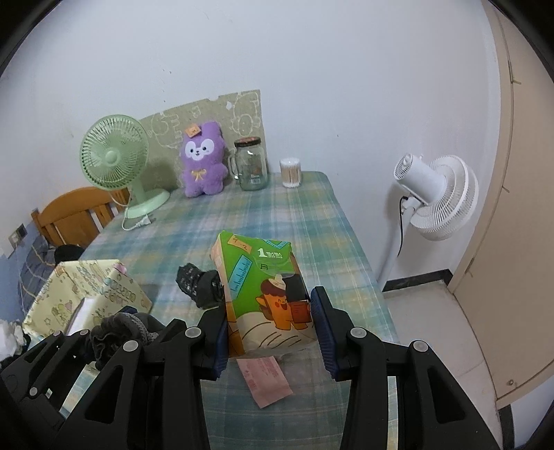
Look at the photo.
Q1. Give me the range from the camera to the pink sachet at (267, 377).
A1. Its depth is about 7.4 inches.

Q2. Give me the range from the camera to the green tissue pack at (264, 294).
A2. Its depth is about 3.9 inches.

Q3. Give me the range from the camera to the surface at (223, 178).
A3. Its depth is about 23.5 inches.

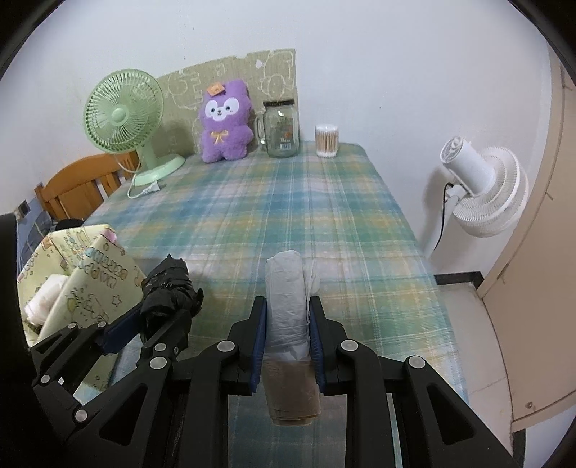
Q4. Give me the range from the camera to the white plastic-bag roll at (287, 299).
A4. Its depth is about 4.4 inches.

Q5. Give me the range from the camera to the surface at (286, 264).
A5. Its depth is about 4.8 inches.

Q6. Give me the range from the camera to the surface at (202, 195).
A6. Its depth is about 15.5 inches.

